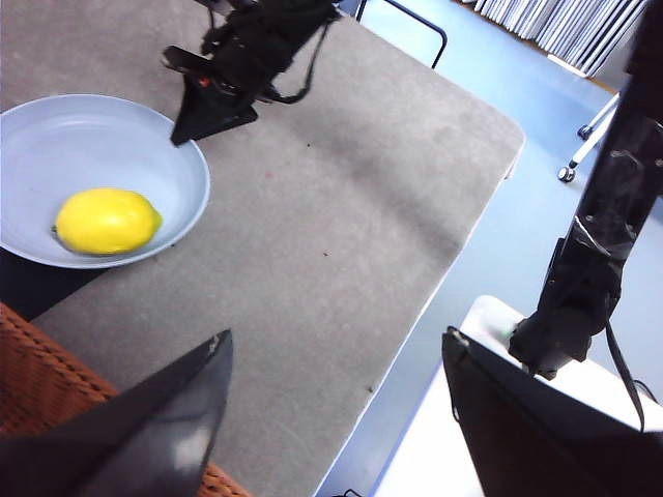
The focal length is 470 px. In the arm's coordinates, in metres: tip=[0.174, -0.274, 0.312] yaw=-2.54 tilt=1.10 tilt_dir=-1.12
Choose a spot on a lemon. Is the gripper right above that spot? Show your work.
Lemon: at (102, 222)
Where the gripper would land: below the image
Error right in the image: about -0.153 m
Error up in the image: about 0.231 m
Image right, in the arm's axes = (cos(yaw), sin(yaw)) = (cos(-2.54), sin(-2.54)) = (-0.824, -0.566)
Image up, in the arm's axes = (-sin(yaw), cos(yaw)) = (0.566, -0.824)
Move = error right * image right + error up * image up = -0.153 * (-0.824, -0.566) + 0.231 * (0.566, -0.824) = (0.257, -0.104) m
Goal = tip + move = (0.174, -0.274) + (0.257, -0.104) = (0.431, -0.378) m
Length of the move = sqrt(0.257^2 + (-0.104)^2) = 0.277 m
Lined up (within 0.02 m)? 0.277 >= 0.02, so no
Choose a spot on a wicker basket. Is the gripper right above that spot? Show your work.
Wicker basket: at (49, 387)
Where the gripper would land: below the image
Error right in the image: about -0.146 m
Error up in the image: about 0.084 m
Image right, in the arm's axes = (cos(yaw), sin(yaw)) = (cos(-2.54), sin(-2.54)) = (-0.824, -0.566)
Image up, in the arm's axes = (-sin(yaw), cos(yaw)) = (0.566, -0.824)
Move = error right * image right + error up * image up = -0.146 * (-0.824, -0.566) + 0.084 * (0.566, -0.824) = (0.168, 0.013) m
Goal = tip + move = (0.174, -0.274) + (0.168, 0.013) = (0.342, -0.261) m
Length of the move = sqrt(0.168^2 + 0.013^2) = 0.169 m
Lined up (within 0.02 m)? 0.169 >= 0.02, so no
